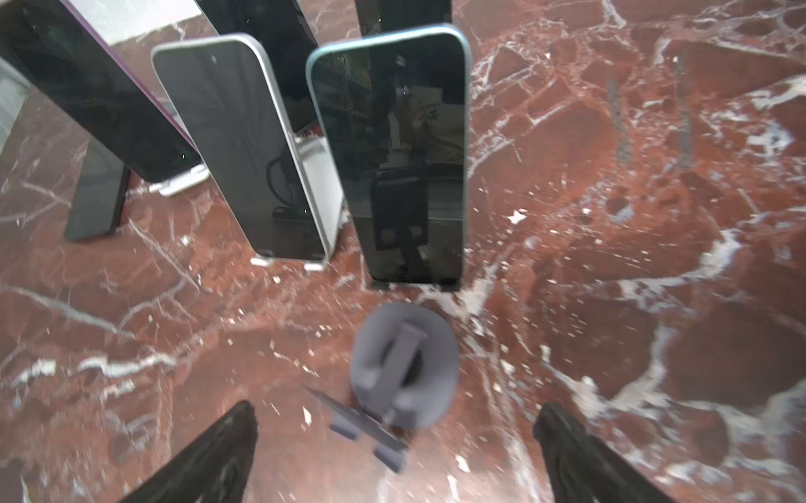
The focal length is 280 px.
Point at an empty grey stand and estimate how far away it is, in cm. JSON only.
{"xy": [404, 365], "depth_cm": 19.9}
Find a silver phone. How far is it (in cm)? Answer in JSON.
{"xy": [244, 147], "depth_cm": 18.1}
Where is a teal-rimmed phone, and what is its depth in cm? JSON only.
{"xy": [406, 166], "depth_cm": 14.9}
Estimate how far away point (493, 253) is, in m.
0.230
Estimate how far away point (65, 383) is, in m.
0.280
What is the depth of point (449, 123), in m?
0.131
